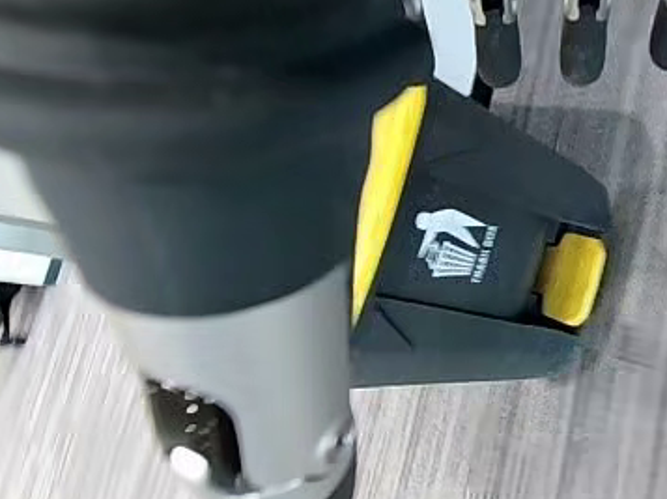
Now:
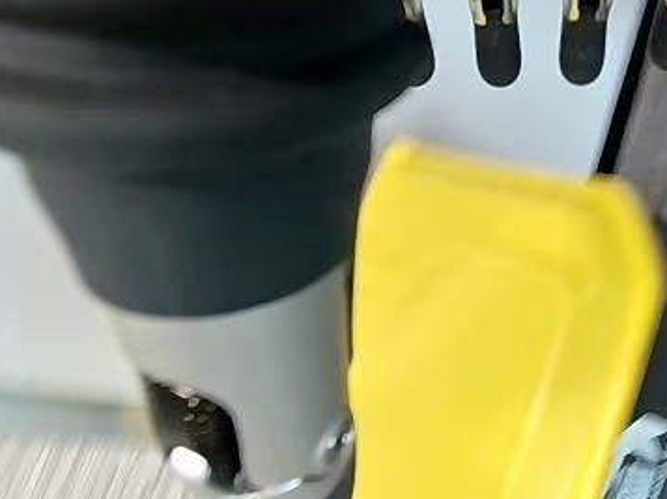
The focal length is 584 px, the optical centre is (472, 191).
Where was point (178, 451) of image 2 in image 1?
on the gripper
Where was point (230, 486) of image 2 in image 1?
on the gripper
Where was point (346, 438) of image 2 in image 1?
on the gripper
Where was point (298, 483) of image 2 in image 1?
on the gripper
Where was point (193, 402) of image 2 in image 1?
on the gripper
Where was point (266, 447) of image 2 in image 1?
on the gripper
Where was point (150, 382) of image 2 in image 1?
on the gripper
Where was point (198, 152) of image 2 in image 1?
on the gripper
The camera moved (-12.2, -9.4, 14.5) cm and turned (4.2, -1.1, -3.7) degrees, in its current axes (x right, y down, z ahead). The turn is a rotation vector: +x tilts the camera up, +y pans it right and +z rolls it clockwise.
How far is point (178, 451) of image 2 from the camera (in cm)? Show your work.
Same point in image 1: it moves with the camera, so can't triangulate
Depth ≈ 6.8 cm
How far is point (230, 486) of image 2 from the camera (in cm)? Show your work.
Same point in image 1: it moves with the camera, so can't triangulate
Depth ≈ 6.9 cm
